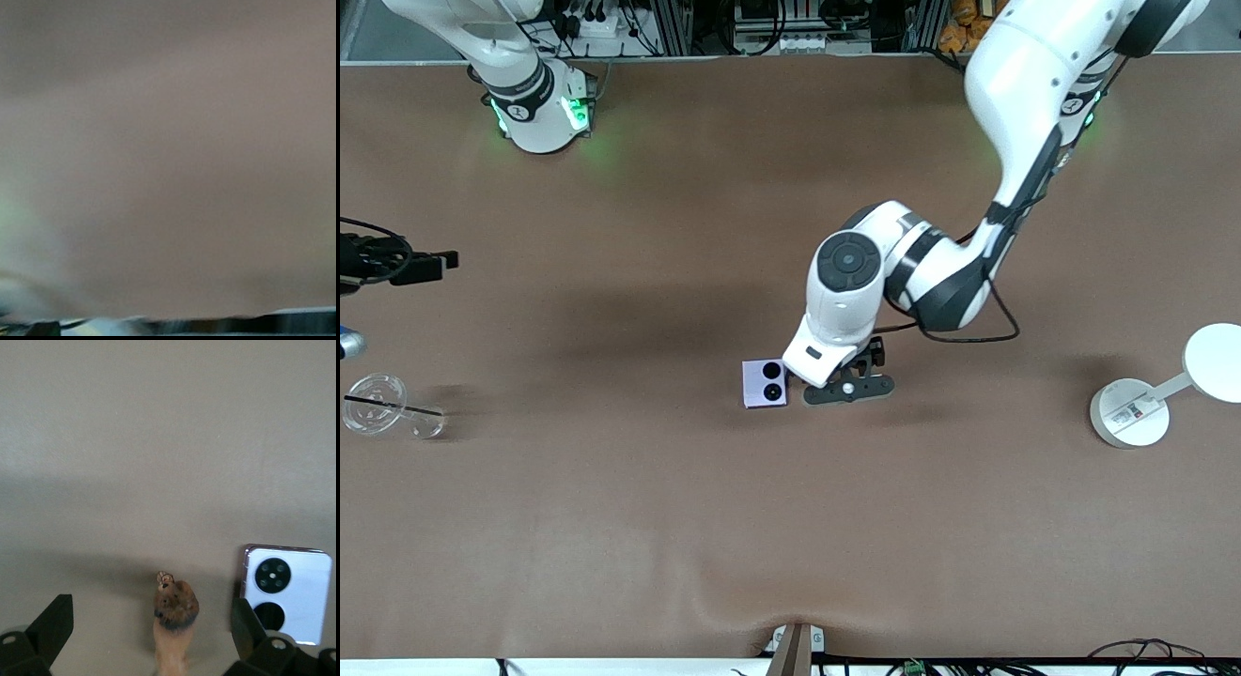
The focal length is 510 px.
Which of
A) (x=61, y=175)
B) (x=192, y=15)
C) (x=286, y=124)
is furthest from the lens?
(x=61, y=175)

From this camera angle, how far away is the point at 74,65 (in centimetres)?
56.8

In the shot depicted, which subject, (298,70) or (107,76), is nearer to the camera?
(298,70)

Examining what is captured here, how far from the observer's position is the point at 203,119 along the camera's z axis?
0.578m

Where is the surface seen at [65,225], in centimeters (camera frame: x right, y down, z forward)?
(-15.9, 9.1, 85.0)

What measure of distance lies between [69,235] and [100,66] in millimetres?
392

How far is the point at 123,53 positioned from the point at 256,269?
0.433 metres

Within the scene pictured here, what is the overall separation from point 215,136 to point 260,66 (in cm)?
12.1

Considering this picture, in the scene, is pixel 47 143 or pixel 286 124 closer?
pixel 286 124

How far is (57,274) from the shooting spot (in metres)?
1.005

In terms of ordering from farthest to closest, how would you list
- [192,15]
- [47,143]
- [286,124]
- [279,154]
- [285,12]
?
[47,143], [279,154], [286,124], [192,15], [285,12]

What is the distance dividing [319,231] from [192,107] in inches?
10.45

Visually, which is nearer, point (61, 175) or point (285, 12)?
point (285, 12)

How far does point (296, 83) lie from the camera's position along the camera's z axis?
50.2cm

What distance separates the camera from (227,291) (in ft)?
2.928

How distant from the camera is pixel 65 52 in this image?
0.556m

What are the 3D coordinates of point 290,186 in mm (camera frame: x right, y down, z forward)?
(155, 23, 629)

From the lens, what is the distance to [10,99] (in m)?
0.641

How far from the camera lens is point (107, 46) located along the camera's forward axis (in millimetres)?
533

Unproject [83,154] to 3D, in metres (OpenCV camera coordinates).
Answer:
(-0.107, -0.018, 0.688)

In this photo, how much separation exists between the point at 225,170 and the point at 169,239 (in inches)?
8.14

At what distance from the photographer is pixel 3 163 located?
29.67 inches

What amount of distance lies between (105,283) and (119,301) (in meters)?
0.067
